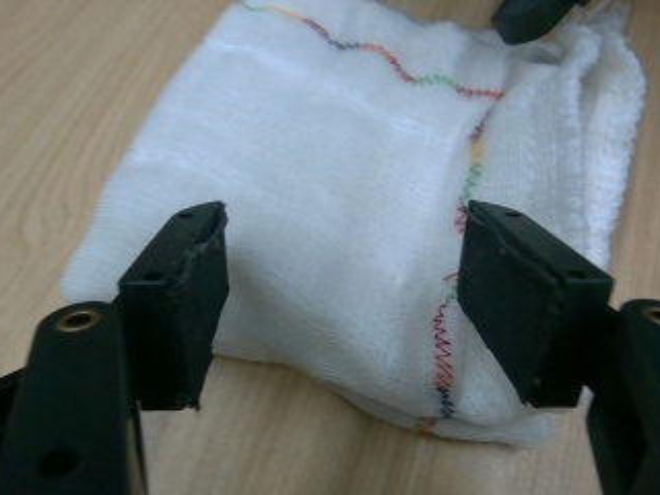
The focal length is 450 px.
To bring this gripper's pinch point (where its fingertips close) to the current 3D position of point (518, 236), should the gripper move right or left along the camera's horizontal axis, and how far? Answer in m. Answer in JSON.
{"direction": "right", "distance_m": 0.028}

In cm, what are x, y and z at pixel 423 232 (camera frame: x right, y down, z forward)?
(2.3, -0.4, 11.1)

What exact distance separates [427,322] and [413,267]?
0.014 metres

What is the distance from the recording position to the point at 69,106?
0.171 meters

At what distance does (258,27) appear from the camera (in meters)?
0.144

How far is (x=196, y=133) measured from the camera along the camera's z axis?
12.5 centimetres

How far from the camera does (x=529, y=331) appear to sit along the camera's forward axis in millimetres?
77

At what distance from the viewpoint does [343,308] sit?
4.33 inches

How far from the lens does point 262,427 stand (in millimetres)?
120

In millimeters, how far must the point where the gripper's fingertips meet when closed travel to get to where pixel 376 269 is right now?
6

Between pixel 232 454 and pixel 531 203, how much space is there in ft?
0.328

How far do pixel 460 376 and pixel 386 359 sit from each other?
0.057 ft

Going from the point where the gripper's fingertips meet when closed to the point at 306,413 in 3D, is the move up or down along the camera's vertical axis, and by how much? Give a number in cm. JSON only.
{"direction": "down", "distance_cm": 3.9}

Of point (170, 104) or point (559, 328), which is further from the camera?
point (170, 104)

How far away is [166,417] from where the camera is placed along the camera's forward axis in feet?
0.395

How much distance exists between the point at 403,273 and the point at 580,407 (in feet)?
0.204

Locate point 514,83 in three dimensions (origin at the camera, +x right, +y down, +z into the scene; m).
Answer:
(0.058, -0.052, 0.142)

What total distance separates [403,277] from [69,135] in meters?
0.138

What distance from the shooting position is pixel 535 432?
0.113 m

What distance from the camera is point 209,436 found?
119mm

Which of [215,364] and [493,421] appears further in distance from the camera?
[215,364]

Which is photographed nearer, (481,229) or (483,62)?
(481,229)

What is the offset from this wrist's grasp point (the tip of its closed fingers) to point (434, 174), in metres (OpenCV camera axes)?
(0.023, -0.027, 0.015)

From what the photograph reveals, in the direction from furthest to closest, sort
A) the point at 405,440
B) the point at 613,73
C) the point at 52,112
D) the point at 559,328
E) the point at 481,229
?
the point at 52,112, the point at 613,73, the point at 405,440, the point at 481,229, the point at 559,328

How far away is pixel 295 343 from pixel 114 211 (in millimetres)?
56

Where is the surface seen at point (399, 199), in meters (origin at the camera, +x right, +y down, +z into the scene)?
(0.019, -0.013, 0.125)

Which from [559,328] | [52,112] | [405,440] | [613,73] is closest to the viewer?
[559,328]
